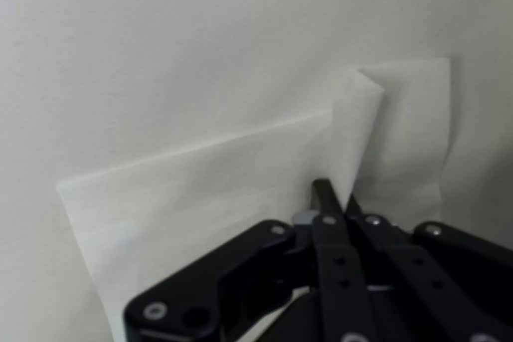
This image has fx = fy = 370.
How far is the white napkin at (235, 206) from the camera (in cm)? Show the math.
Physical span ≈ 18.0 cm
Edges: (86, 263), (448, 125)
Span in pixels = √((448 − 86)² + (263 − 125)²) = 387 px
Depth = focal length × physical span / span in pixels = 370 × 18.0 / 387 = 17.2 cm
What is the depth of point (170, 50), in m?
0.147
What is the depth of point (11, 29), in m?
0.140
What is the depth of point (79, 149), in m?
0.157
